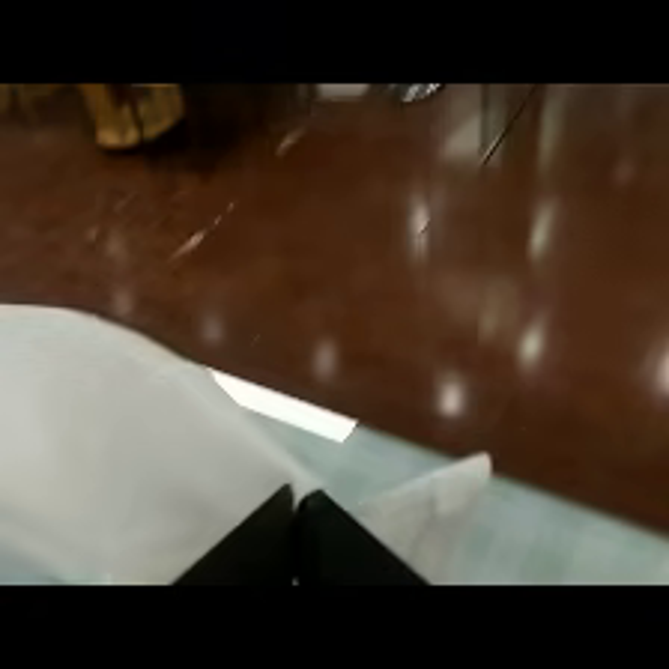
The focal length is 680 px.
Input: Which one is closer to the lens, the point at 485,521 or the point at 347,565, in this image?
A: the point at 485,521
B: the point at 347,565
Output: B: the point at 347,565
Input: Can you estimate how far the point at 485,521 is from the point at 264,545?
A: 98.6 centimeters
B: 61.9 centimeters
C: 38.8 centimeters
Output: B: 61.9 centimeters
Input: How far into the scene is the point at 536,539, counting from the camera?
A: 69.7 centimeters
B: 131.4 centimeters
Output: A: 69.7 centimeters
